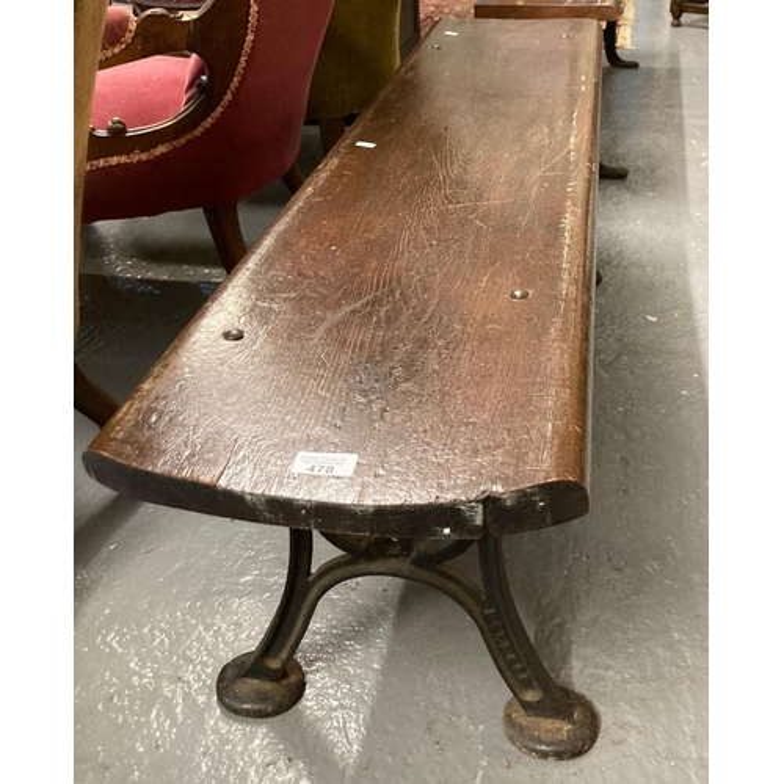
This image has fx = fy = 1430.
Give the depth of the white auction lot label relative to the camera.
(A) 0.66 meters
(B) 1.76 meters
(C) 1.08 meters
C
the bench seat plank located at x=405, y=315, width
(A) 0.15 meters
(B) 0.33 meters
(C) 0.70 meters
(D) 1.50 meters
B
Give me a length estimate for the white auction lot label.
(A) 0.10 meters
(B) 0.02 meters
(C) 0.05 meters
C
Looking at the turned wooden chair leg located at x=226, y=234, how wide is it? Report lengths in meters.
0.04 meters.
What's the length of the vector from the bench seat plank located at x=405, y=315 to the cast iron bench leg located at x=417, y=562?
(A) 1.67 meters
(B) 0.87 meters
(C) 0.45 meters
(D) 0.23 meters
D
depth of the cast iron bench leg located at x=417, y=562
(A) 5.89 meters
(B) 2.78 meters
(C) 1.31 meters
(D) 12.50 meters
C
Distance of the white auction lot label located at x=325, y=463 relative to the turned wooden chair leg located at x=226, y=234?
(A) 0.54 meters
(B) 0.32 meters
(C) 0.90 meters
C
